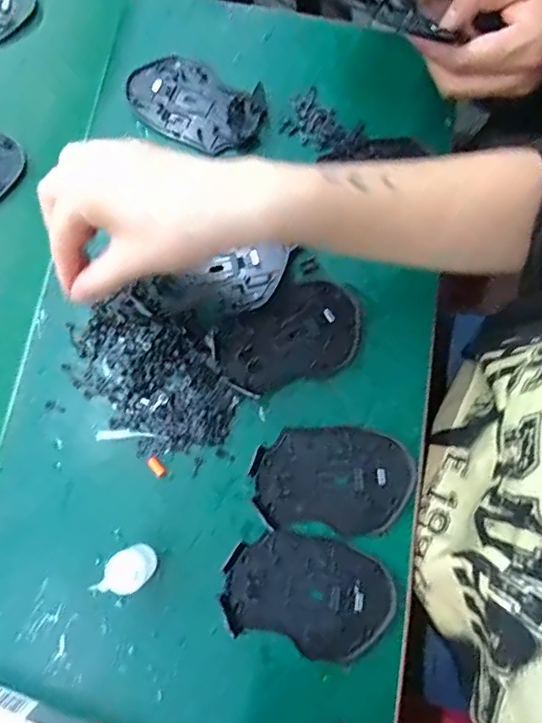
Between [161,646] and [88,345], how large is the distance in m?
0.214

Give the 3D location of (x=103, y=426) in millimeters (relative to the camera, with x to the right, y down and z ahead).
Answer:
(-120, 47, 369)

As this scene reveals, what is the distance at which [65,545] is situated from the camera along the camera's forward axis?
1.179 ft

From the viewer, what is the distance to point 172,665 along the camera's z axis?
1.114 feet

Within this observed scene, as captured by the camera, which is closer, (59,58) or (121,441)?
(121,441)

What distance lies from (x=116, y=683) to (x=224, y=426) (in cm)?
18.0

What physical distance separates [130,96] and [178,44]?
6.5 cm

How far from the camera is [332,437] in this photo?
37.6 centimetres

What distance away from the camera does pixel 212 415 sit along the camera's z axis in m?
0.373

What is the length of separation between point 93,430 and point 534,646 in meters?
0.295

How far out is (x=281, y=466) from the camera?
0.369m

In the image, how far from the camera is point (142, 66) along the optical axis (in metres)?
0.435

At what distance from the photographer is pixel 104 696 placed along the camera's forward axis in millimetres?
334

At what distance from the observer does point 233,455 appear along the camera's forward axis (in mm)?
369

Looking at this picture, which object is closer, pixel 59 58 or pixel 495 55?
pixel 495 55

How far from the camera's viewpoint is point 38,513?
0.363m

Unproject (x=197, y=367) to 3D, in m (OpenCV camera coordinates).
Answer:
(-0.053, 0.005, 0.376)

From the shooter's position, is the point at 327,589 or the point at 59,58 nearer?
the point at 327,589

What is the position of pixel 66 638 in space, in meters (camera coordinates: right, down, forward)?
(-0.136, 0.184, 0.342)

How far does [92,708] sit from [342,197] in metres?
0.353

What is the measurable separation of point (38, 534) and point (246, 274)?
0.236m
